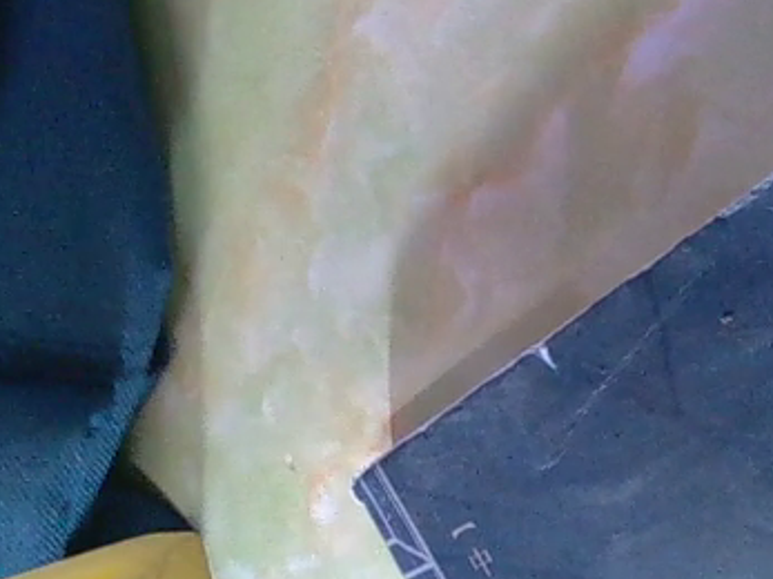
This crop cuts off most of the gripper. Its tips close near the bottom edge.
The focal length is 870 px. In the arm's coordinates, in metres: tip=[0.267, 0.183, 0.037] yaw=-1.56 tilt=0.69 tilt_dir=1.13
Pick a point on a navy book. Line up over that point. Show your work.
Navy book: at (709, 450)
Where the gripper would land: (601, 495)
Error right in the image ≈ 0.013 m
Error up in the image ≈ 0.009 m
Image right, in the arm's axes = (cos(yaw), sin(yaw)) = (cos(-1.56), sin(-1.56)) = (0.011, -1.000)
Image up, in the arm's axes = (-sin(yaw), cos(yaw)) = (1.000, 0.011)
Move = error right × image right + error up × image up = 0.013 × (0.011, -1.000) + 0.009 × (1.000, 0.011) = (0.009, -0.013) m
Goal = tip + move = (0.267, 0.183) + (0.009, -0.013) = (0.276, 0.170) m
Length of the move = √(0.009² + (-0.013)²) = 0.016 m
Lined up before moving (within 0.02 m)? 0.016 < 0.02, so yes
